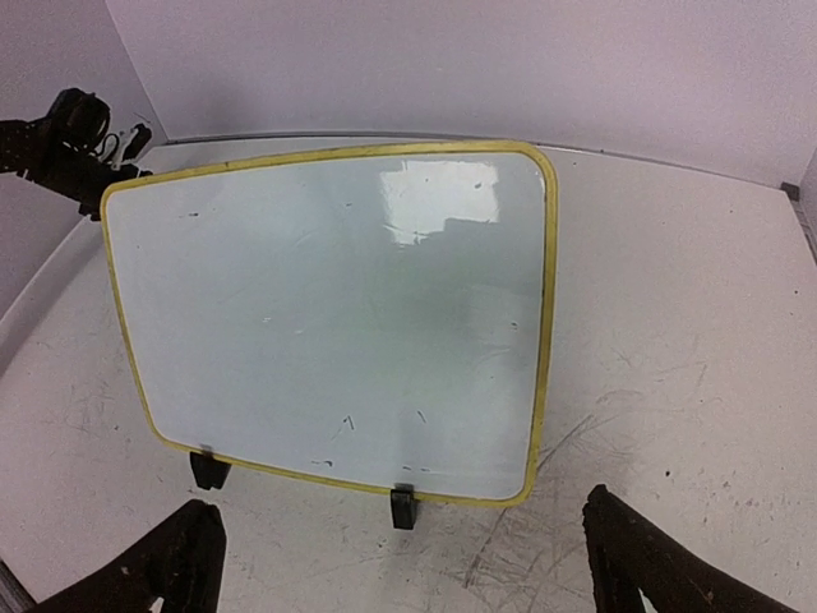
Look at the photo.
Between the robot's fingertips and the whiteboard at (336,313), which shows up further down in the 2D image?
The robot's fingertips

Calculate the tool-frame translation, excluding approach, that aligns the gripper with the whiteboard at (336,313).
1.4in to the left, then 0.9in down

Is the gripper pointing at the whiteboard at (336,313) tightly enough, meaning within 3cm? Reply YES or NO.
NO

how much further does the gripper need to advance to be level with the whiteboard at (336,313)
Approx. 6.1in

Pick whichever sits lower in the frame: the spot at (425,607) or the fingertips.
The spot at (425,607)

